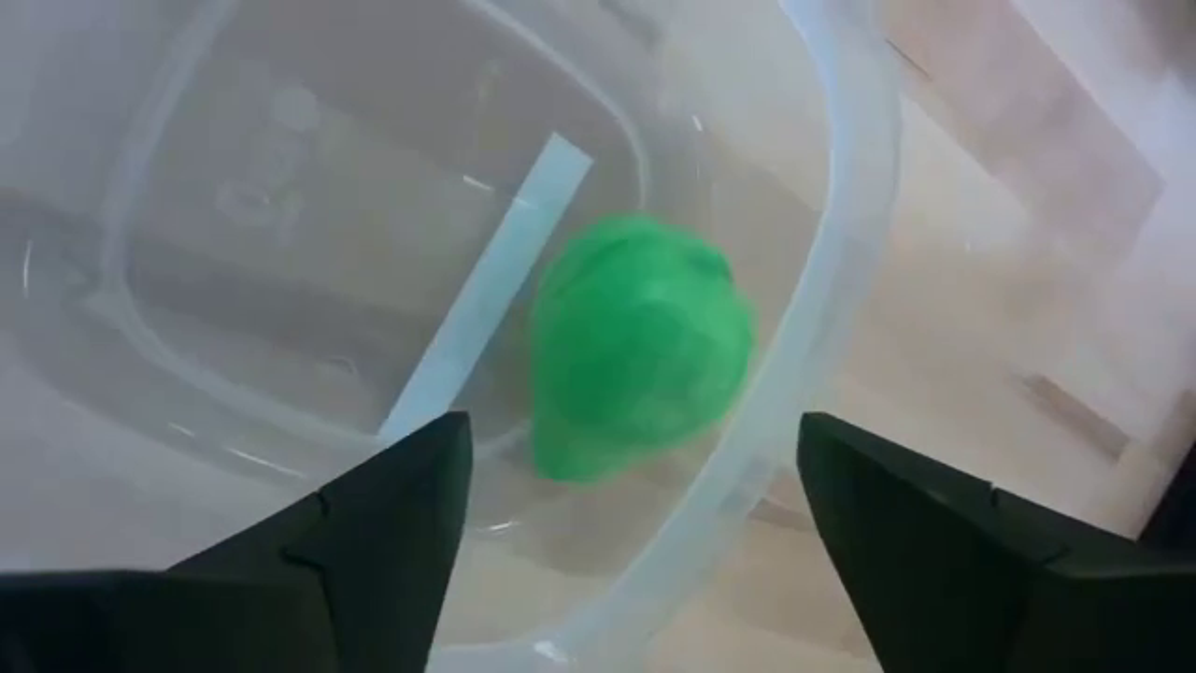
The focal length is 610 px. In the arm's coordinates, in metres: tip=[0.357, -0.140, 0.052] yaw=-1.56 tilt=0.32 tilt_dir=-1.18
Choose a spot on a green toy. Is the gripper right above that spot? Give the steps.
Green toy: pixel (638, 356)
Where the gripper would land: (594, 381)
Error right in the picture ≈ 0.009 m
Error up in the picture ≈ 0.006 m
Picture right, in the arm's axes = (cos(yaw), sin(yaw)) = (cos(-1.56), sin(-1.56)) = (0.011, -1.000)
Picture up, in the arm's axes = (-sin(yaw), cos(yaw)) = (1.000, 0.011)
Move = error right * picture right + error up * picture up = 0.009 * (0.011, -1.000) + 0.006 * (1.000, 0.011) = (0.006, -0.009) m
New position = tip + move = (0.357, -0.140) + (0.006, -0.009) = (0.363, -0.149) m
Distance to move = sqrt(0.006^2 + (-0.009)^2) = 0.011 m
Lined up (within 0.02 m)? 0.011 < 0.02, so yes
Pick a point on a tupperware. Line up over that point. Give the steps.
Tupperware: pixel (821, 281)
Where the gripper would land: (594, 381)
Error right in the picture ≈ 0.091 m
Error up in the picture ≈ 0.014 m
Picture right, in the arm's axes = (cos(yaw), sin(yaw)) = (cos(-1.56), sin(-1.56)) = (0.011, -1.000)
Picture up, in the arm's axes = (-sin(yaw), cos(yaw)) = (1.000, 0.011)
Move = error right * picture right + error up * picture up = 0.091 * (0.011, -1.000) + 0.014 * (1.000, 0.011) = (0.015, -0.091) m
New position = tip + move = (0.357, -0.140) + (0.015, -0.091) = (0.372, -0.231) m
Distance to move = sqrt(0.015^2 + (-0.091)^2) = 0.092 m
Lined up before moving (within 0.02 m)? 0.092 >= 0.02, so no
